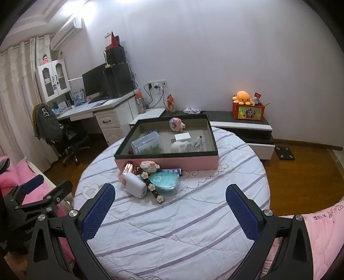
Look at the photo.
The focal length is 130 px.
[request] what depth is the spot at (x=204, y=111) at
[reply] about 1.36 m
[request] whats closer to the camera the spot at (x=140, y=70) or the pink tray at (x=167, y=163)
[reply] the pink tray at (x=167, y=163)
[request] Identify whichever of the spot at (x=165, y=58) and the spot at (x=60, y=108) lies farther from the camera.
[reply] the spot at (x=60, y=108)
